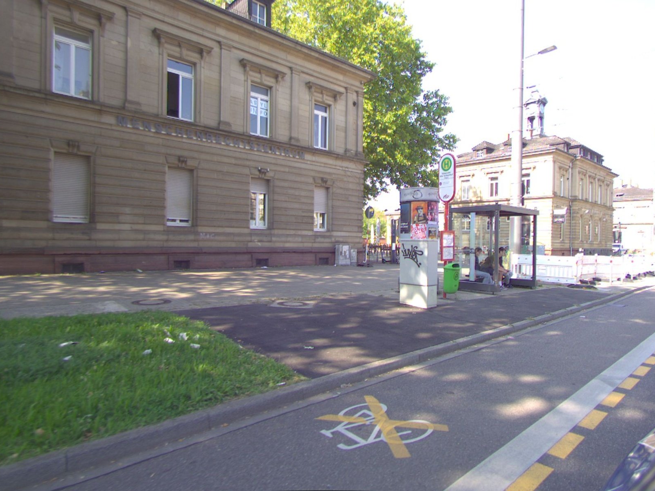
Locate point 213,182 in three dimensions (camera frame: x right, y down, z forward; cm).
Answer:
(-445, -237, 1574)

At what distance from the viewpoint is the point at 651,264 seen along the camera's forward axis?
71.2 ft

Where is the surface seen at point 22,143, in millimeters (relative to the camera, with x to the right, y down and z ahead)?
(-8928, -2885, 11817)

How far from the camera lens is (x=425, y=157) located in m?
28.4

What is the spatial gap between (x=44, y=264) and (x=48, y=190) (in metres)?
2.16

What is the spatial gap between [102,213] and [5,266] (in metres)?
2.96

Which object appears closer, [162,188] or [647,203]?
[162,188]

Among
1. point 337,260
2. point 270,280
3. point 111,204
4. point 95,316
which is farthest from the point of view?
point 337,260

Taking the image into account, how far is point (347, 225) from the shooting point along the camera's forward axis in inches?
808

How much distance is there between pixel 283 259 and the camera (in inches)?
708

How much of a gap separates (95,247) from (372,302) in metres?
9.51

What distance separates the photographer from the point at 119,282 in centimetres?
1088

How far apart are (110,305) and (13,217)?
6.50m

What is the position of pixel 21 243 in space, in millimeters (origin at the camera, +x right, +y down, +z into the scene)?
(-8999, -51, 11884)

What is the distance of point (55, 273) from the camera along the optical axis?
12.2 metres

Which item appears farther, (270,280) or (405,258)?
(270,280)

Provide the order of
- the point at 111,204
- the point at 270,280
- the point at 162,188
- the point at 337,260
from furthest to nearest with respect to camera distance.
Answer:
the point at 337,260 > the point at 162,188 > the point at 111,204 > the point at 270,280

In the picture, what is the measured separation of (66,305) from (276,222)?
10.7 m

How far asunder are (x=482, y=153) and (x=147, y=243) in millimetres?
41286

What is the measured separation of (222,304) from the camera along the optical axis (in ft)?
27.6

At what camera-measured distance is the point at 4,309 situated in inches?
282

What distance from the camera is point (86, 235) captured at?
42.4 ft

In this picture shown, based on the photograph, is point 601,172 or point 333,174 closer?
point 333,174
